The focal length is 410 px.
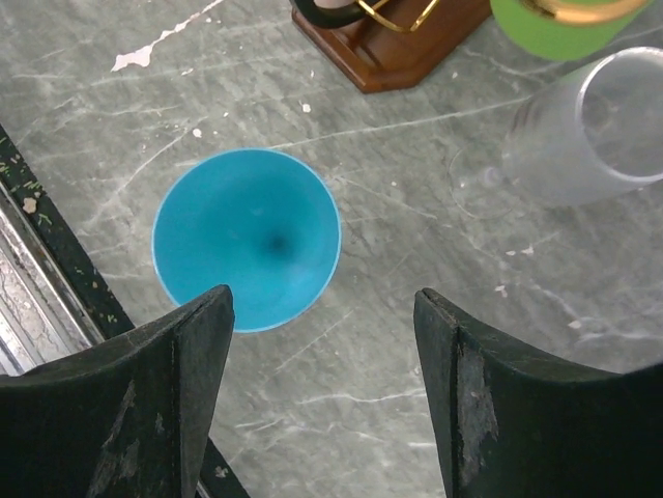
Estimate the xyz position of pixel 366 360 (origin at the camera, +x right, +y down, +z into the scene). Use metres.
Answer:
(0.023, 0.098, 0.349)

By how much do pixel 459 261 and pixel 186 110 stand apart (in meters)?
0.266

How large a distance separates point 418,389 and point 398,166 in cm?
19.3

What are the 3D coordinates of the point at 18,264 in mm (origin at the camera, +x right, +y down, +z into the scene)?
(-269, 15, 337)

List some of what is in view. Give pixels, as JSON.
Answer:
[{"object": "clear glass", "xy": [591, 135]}, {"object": "blue glass", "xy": [247, 239]}]

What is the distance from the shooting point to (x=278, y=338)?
34.7cm

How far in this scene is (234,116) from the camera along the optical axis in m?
0.344

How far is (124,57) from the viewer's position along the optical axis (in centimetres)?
34.1

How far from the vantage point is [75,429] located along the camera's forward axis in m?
0.063

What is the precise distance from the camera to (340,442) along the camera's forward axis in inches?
13.74

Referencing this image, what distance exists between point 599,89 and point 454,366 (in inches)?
6.46

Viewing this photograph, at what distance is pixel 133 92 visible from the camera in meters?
0.342

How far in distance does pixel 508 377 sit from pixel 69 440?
0.232 ft

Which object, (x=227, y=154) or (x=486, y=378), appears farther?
(x=227, y=154)

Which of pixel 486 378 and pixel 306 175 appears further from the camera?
pixel 306 175

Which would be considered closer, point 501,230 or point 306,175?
point 306,175

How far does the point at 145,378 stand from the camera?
0.280ft

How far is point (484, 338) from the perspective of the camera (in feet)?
0.307
